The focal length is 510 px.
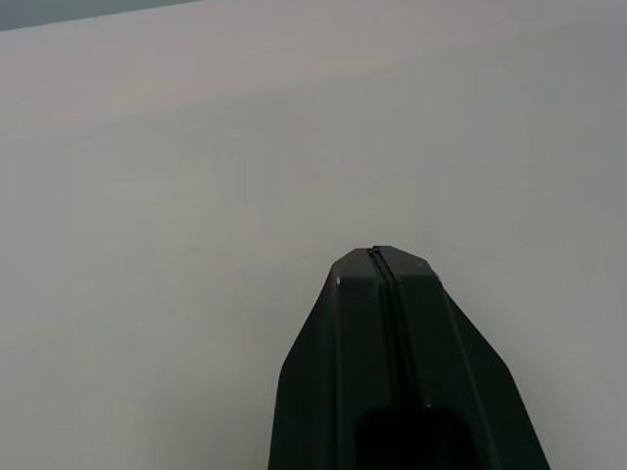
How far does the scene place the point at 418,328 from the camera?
6.6 cm

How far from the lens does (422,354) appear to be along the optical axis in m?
0.063

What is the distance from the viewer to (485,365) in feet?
0.212

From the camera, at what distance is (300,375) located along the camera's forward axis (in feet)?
0.213

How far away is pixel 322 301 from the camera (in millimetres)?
76

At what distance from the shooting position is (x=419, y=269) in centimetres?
7.7
